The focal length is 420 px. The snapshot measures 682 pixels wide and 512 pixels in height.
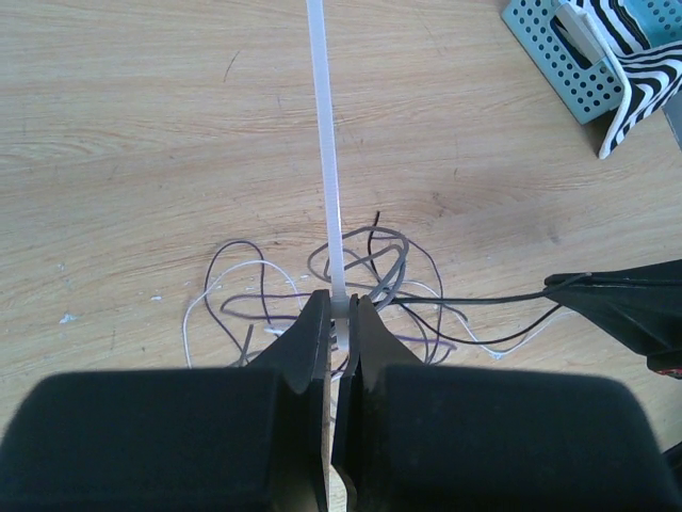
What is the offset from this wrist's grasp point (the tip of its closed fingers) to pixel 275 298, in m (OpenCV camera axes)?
(-0.054, 0.020, 0.235)

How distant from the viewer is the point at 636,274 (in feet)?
0.86

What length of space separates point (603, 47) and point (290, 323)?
0.48 m

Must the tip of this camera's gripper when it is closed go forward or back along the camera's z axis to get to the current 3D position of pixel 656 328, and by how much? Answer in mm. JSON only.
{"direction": "forward", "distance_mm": 112}

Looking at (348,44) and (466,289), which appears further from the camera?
(348,44)

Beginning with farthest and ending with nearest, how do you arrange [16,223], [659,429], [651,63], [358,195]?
[651,63] > [358,195] > [16,223] > [659,429]

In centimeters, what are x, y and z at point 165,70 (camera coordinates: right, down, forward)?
(-17.2, -18.2, 40.6)

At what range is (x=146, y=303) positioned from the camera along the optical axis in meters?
0.35

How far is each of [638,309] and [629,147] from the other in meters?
0.44

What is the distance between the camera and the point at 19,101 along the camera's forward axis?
1.174ft

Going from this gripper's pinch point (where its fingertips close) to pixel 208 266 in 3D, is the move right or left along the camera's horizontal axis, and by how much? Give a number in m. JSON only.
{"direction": "left", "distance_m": 0.113}

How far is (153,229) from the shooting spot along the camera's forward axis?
1.202 ft

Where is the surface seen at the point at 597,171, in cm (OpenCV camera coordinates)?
(34.4, -11.5, 55.6)

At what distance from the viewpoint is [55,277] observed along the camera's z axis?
13.14 inches

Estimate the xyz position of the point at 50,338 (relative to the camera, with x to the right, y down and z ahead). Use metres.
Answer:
(-0.227, 0.064, 0.323)

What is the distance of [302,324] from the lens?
109 mm

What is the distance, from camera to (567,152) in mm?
547

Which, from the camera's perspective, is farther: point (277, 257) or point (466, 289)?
point (466, 289)

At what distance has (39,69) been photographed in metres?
0.37

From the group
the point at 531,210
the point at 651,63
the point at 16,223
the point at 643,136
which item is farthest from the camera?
the point at 643,136

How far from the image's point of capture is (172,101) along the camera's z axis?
400 millimetres

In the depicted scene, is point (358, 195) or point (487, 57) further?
point (487, 57)

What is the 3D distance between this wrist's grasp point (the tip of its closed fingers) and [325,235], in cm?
26.8

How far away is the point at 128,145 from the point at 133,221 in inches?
2.86

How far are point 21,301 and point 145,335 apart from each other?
0.10m

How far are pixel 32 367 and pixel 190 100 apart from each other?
10.57 inches

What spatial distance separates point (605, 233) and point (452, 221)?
0.23 metres
